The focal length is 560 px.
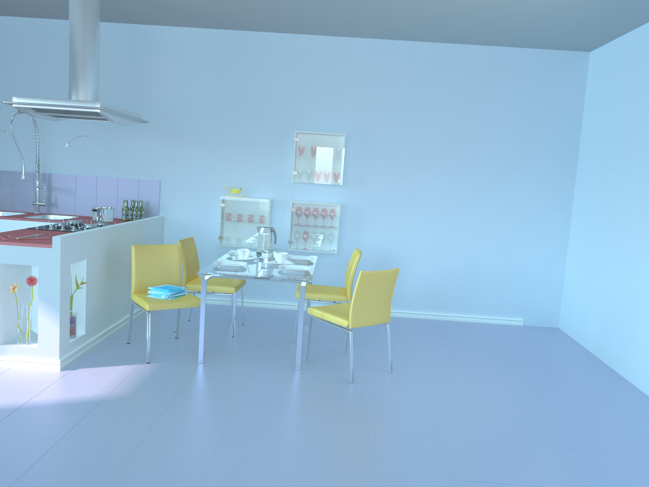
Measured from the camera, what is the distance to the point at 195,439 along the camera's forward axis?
102 inches

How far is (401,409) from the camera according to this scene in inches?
122

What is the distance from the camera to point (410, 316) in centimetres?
526

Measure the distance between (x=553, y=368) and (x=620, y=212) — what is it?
126 centimetres

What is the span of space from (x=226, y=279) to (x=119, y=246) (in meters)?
0.86

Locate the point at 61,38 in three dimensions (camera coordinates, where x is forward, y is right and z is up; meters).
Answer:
(5.06, -2.37, 1.85)

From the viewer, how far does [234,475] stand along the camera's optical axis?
231cm

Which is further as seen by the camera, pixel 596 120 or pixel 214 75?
pixel 214 75

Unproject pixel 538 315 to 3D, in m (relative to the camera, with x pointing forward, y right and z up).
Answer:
(5.24, 1.99, -0.67)

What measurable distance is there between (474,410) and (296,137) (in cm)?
281

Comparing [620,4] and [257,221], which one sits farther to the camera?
[257,221]

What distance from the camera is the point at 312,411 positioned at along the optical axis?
2.99 meters

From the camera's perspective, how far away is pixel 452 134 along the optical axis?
16.6 feet

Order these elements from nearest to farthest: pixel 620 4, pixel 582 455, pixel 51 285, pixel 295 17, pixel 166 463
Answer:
pixel 166 463, pixel 582 455, pixel 51 285, pixel 620 4, pixel 295 17

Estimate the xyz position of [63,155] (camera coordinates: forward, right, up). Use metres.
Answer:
(5.18, -2.41, 0.81)

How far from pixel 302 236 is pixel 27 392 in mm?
2618

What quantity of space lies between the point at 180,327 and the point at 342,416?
6.37 feet

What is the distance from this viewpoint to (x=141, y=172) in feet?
17.0

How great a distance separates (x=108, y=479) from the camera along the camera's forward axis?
2.22m

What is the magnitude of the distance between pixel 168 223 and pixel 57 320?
2018 mm

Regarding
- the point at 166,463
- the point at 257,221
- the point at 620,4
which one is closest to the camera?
the point at 166,463

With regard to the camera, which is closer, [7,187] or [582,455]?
[582,455]

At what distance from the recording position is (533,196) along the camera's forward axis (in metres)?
5.12
